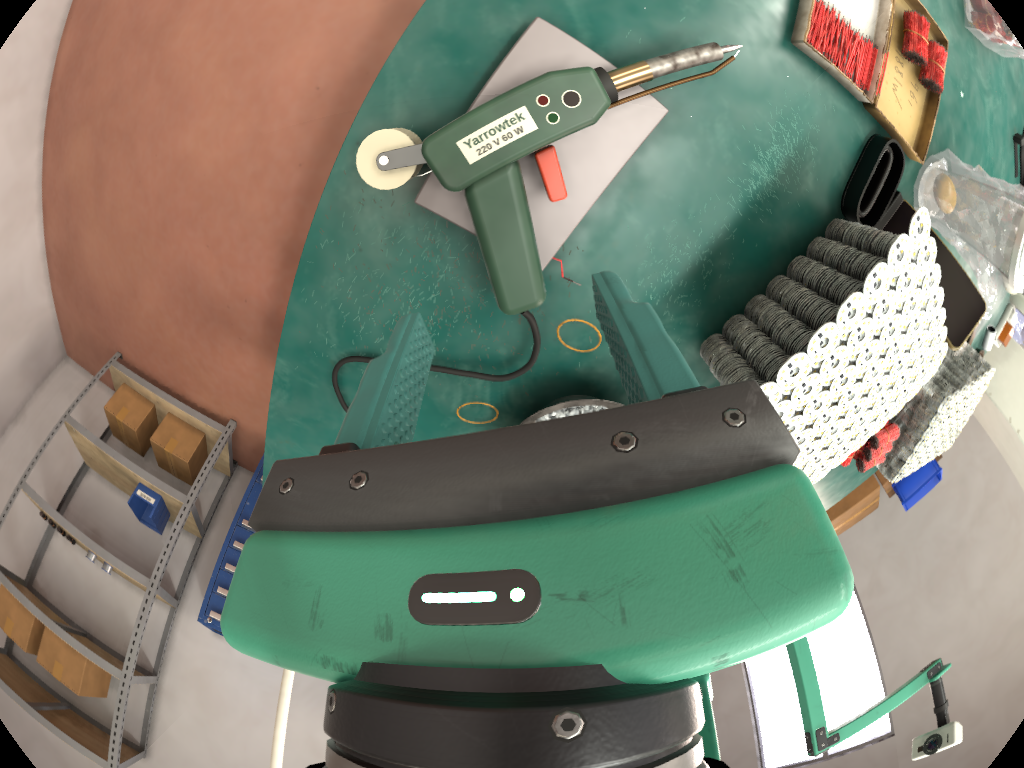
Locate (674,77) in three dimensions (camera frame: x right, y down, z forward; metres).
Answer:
(0.117, -0.221, 0.183)

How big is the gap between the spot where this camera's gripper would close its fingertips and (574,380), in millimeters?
227

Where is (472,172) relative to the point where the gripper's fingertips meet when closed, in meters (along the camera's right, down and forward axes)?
(-0.022, -0.095, 0.042)

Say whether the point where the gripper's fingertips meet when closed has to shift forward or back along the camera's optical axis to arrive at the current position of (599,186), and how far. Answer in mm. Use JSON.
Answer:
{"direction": "forward", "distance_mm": 78}

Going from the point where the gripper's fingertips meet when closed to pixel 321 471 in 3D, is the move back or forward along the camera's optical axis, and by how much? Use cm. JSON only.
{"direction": "back", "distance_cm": 7.9}

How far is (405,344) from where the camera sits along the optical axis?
13.0 centimetres

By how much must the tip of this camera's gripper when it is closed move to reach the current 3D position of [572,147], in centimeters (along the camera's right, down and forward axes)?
(4.2, -12.9, 6.0)

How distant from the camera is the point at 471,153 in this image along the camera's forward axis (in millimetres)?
184

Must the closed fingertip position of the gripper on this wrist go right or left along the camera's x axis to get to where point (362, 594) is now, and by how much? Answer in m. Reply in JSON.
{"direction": "left", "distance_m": 0.022}

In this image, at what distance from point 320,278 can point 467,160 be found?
0.18 meters

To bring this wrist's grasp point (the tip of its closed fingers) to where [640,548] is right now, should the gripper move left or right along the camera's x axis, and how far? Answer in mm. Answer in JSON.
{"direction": "right", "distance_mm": 19}

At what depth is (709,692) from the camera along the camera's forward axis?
315mm

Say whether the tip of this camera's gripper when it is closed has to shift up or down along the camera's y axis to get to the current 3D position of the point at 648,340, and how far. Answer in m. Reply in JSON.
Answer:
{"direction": "down", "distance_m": 0.017}

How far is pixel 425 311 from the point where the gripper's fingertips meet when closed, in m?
0.18

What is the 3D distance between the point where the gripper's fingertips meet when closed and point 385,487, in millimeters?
101

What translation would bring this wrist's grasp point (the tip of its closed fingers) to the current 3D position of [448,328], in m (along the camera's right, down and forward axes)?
(-0.056, -0.020, 0.175)

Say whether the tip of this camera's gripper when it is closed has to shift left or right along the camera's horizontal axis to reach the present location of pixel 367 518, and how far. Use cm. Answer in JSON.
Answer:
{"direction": "left", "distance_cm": 2.4}

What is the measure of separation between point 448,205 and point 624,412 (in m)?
0.23

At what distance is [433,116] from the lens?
0.683 ft

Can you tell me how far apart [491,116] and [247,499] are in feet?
5.72
